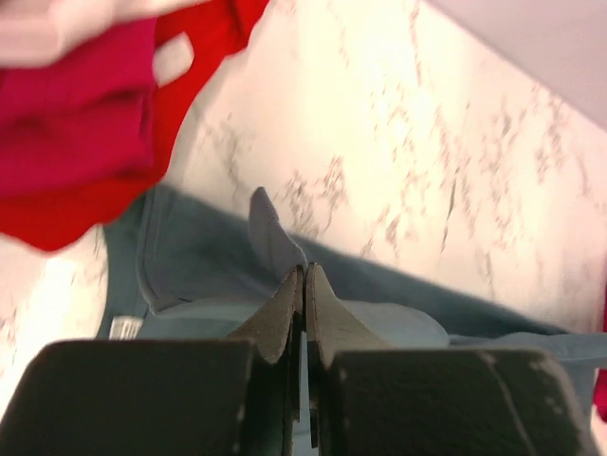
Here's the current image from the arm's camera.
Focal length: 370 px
Q1. distance from the surface at x=103, y=157 to the surface at x=73, y=401?
A1. 158mm

Q2. Hey, which is nearer the camera, the surface at x=352, y=62 or the surface at x=500, y=326?
A2. The surface at x=352, y=62

Q3. What distance separates the surface at x=250, y=119 from the camera?
A3. 328mm

Q4. Please report the distance between the lens and the surface at x=461, y=329.
A4. 421mm

Q5. Give the depth of the surface at x=73, y=401 relative to the camera.
A5. 30mm

Q6. closer one? the surface at x=557, y=23 / the surface at x=103, y=157
A6. The surface at x=103, y=157

Q7. What is the direct line distance between the surface at x=500, y=326 and the surface at x=250, y=119?
A7. 367mm

Q8. Please estimate how far the surface at x=352, y=62 lies from the surface at x=461, y=329.
A8. 316mm

